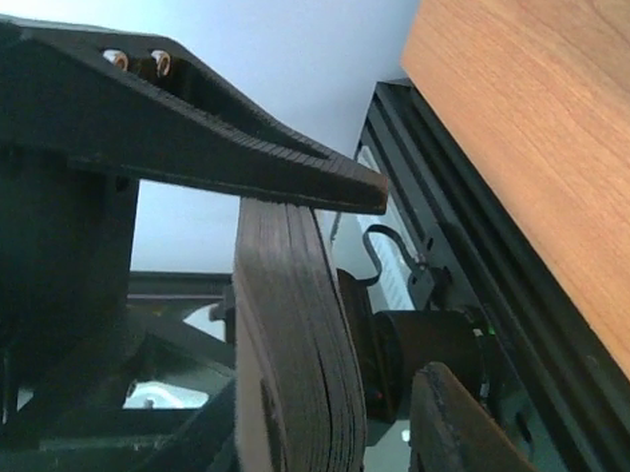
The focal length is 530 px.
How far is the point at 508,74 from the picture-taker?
0.302 metres

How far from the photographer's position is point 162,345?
0.531 ft

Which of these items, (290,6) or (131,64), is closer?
(131,64)

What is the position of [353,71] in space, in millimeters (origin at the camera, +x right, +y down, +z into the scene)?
(38, -162, 506)

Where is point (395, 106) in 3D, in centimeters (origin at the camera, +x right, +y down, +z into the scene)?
(7.6, -12.3, 48.6)

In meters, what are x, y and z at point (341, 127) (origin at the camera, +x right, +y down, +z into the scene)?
(0.029, -0.115, 0.548)

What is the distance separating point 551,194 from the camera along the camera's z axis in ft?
0.863

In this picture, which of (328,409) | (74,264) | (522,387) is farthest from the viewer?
(522,387)

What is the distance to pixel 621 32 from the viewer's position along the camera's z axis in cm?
22.1

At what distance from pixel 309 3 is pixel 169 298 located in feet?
1.213

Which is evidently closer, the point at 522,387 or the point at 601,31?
the point at 601,31

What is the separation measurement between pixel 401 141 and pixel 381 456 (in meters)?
0.274

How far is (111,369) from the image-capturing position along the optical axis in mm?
148

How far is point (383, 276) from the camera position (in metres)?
0.471

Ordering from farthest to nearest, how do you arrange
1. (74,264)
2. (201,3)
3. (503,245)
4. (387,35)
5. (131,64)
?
(387,35)
(201,3)
(503,245)
(74,264)
(131,64)

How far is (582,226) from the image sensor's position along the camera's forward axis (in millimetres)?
242

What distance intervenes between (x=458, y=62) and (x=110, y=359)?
305mm

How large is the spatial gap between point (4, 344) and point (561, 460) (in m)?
0.235

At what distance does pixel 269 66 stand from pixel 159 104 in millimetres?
414

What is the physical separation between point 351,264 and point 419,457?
506mm

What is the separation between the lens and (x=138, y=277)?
0.641 m

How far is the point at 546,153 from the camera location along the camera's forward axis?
0.881ft

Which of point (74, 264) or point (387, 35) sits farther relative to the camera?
point (387, 35)
